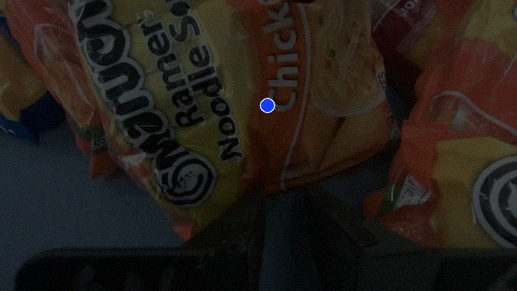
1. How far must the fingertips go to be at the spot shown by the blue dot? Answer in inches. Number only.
1.5
